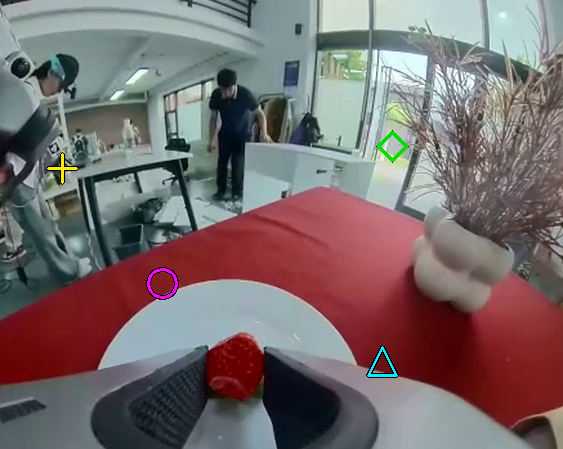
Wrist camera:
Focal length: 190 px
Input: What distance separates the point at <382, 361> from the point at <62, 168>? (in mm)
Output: 3740 millimeters.
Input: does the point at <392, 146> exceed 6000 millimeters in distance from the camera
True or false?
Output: False.
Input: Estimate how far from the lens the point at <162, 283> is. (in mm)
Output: 142 millimeters.
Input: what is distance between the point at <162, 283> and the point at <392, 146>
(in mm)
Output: 3568 millimeters.
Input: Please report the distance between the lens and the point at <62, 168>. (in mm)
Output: 1730 millimeters.
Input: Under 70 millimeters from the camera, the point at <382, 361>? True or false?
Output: False.
